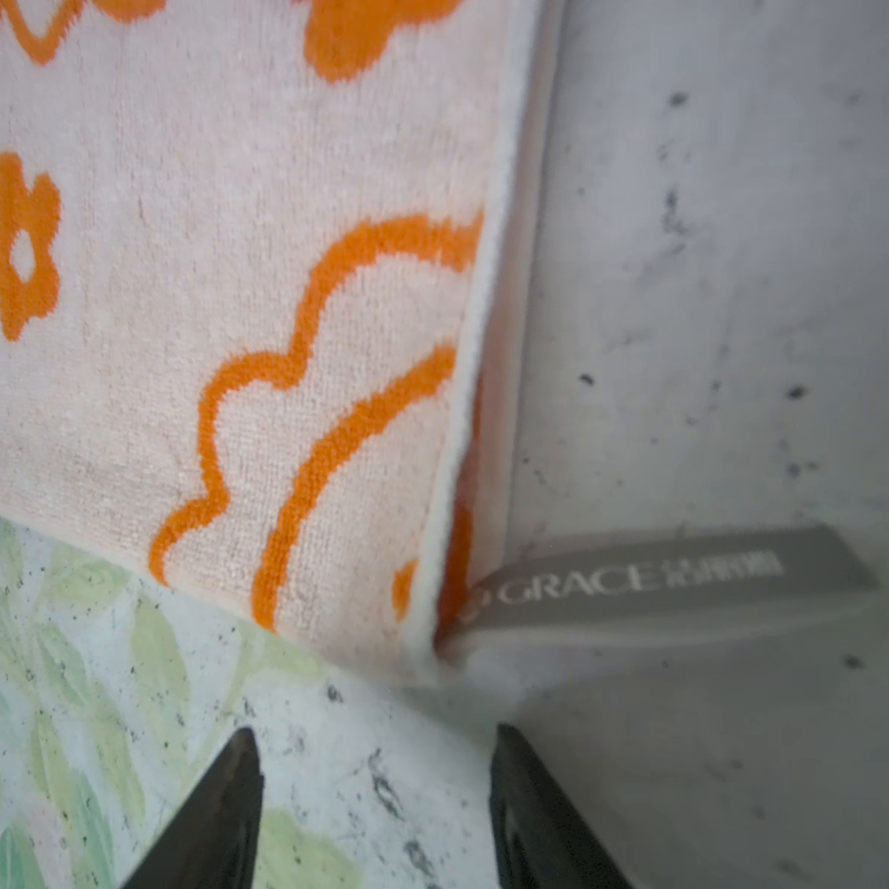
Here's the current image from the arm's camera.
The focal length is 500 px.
Q1. Tell me the sideways offset of the towel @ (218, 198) relative to the end effector. Measure in centimeters. Format: JSON Use signs: + is right.
A1. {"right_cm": -3.3}

Q2. Relative move from jaws to the grey tag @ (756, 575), in centimeters? Format: JSON Count right and down and forward as positive.
A2. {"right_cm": 5.6, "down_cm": -4.3, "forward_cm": -0.4}

Q3. How much higher or lower than the tool line is the towel, as seen by the wrist camera, in centimeters? Format: JSON Use signs: + is down.
A3. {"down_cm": -8.8}

Q4. Estimate depth: the towel. Measure in centimeters. Format: JSON
A4. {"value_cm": 10.9}

